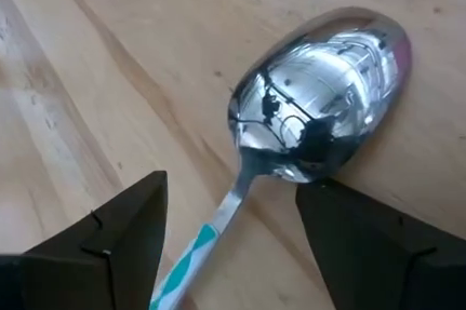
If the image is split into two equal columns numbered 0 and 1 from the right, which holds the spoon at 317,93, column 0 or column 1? column 0
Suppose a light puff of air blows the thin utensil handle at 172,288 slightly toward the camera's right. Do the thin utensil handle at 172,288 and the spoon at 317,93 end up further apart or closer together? closer together
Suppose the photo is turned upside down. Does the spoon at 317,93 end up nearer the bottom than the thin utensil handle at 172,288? yes
